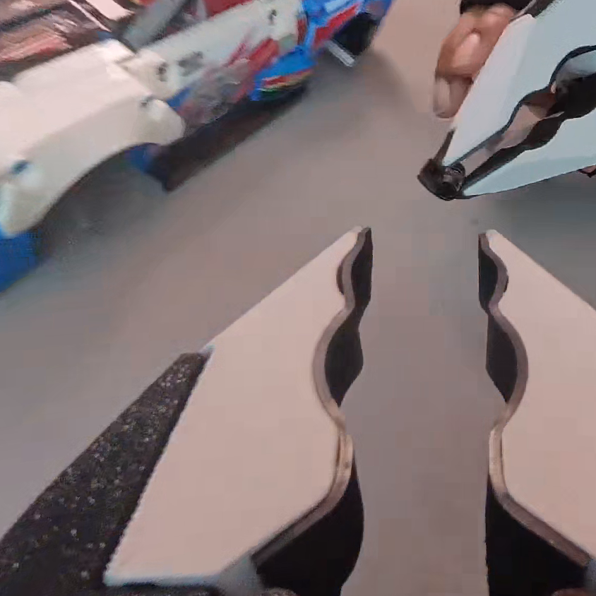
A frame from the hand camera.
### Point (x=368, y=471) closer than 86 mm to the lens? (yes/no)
no

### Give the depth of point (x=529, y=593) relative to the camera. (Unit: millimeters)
70 mm

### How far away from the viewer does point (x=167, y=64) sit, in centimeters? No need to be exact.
22 cm

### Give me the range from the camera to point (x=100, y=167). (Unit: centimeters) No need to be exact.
25 cm

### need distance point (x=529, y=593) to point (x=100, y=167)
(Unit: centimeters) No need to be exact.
23 cm

